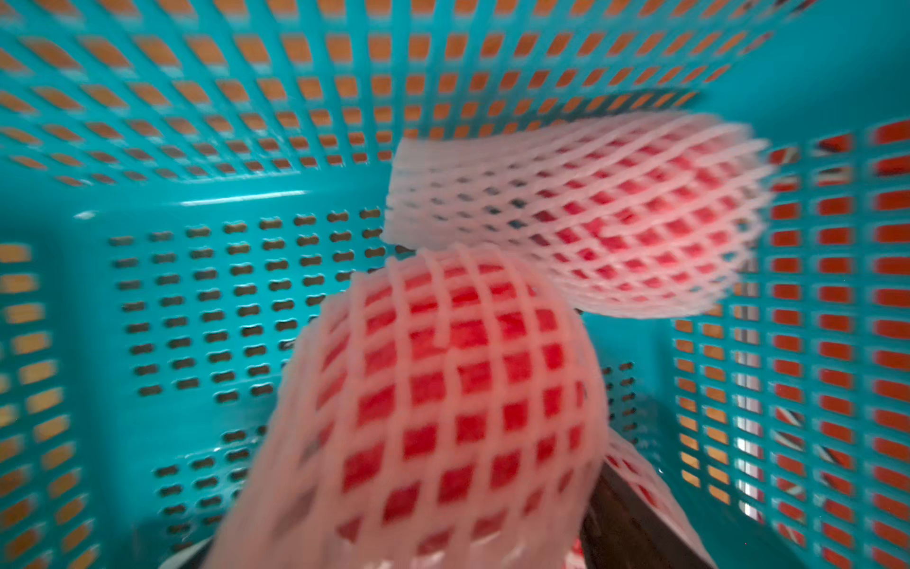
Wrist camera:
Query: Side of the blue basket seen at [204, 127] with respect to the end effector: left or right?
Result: Left!
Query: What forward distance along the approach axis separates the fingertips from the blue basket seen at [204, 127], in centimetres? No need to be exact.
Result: Roughly 6 cm.
